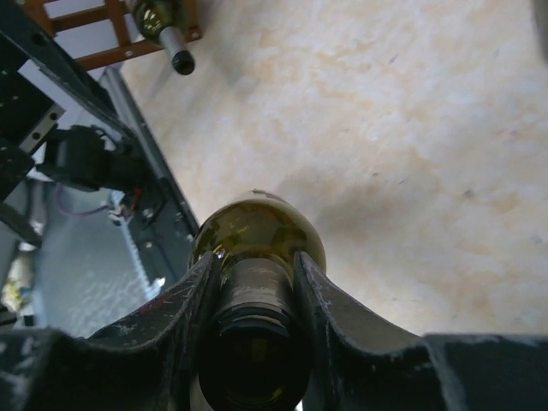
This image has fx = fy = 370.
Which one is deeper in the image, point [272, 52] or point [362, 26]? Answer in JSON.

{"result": "point [272, 52]"}

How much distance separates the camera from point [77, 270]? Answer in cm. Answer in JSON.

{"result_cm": 72.0}

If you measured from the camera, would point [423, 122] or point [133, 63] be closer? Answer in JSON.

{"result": "point [423, 122]"}

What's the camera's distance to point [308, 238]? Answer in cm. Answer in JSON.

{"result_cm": 17.7}

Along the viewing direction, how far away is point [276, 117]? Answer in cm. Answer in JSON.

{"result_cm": 45.6}

